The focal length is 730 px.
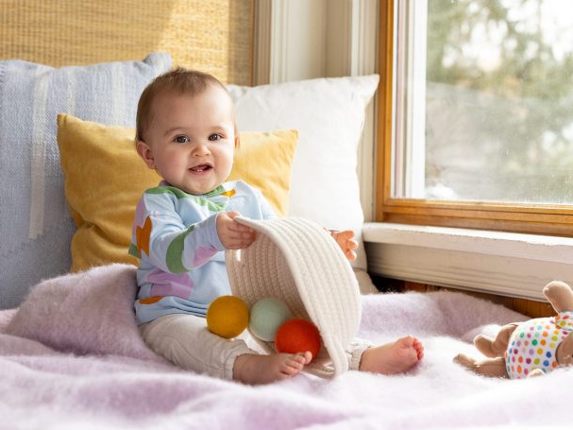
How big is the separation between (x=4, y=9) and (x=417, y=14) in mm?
1061

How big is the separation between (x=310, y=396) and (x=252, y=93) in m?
1.10

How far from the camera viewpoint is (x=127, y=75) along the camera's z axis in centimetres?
165

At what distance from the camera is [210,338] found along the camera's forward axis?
105cm

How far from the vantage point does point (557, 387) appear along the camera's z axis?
851 mm

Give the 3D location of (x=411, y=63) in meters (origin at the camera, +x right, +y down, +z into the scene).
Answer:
(0.34, -0.41, 1.99)

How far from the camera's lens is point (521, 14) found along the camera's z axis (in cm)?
165

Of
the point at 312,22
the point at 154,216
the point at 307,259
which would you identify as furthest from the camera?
the point at 312,22

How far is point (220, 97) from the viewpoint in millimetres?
1251

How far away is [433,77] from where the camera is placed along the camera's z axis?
6.29ft

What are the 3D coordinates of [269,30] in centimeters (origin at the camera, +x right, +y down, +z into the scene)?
(-5, -53, 211)

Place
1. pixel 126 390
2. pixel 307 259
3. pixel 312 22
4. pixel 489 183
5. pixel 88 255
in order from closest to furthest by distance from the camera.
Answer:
pixel 126 390, pixel 307 259, pixel 88 255, pixel 489 183, pixel 312 22

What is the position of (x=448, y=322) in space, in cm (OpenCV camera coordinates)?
(33, 22, 149)

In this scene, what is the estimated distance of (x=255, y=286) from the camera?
1.14 meters

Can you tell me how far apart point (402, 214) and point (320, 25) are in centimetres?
64

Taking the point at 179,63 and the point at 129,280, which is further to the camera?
the point at 179,63

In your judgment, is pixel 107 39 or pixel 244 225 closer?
pixel 244 225

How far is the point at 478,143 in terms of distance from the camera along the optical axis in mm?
1771

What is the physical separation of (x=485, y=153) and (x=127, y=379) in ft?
3.86

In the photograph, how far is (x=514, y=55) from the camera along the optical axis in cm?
166

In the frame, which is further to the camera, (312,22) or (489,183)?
(312,22)

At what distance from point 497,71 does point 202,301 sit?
94cm

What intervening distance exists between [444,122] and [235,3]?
711mm
